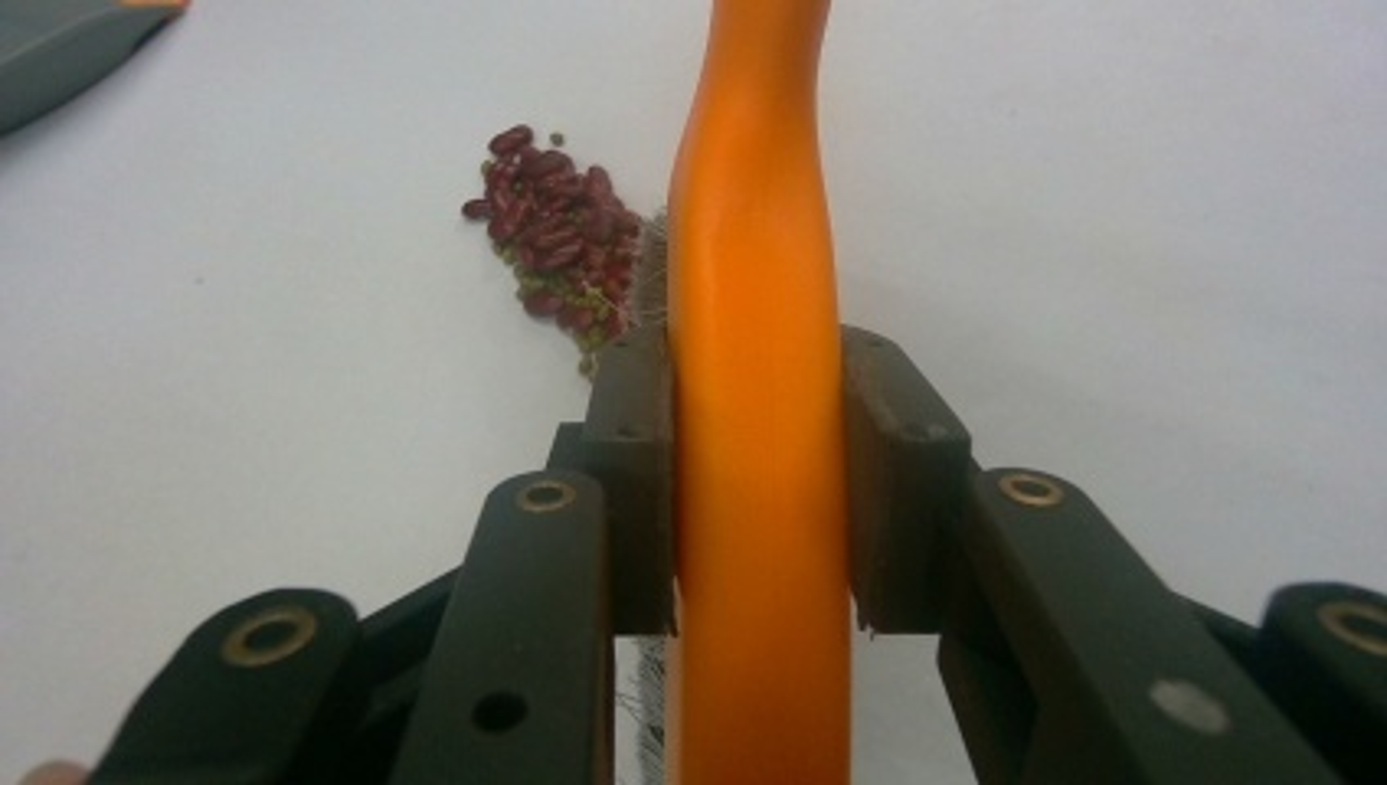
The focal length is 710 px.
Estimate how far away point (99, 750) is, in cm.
19.0
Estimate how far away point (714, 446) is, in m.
0.086
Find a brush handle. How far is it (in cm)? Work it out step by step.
Position in the image: (754, 328)
Endpoints: (678, 392), (839, 392)
Size in pixels = 839 - 678 = 161 px
True size ≈ 2.0 cm
Distance = focal length * true size / size in pixels = 710 * 2.0 / 161 = 8.8 cm
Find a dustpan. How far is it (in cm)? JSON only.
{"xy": [67, 44], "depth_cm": 29.7}
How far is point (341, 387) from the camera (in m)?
0.230
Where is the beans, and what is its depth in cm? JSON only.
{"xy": [561, 246], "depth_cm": 23.9}
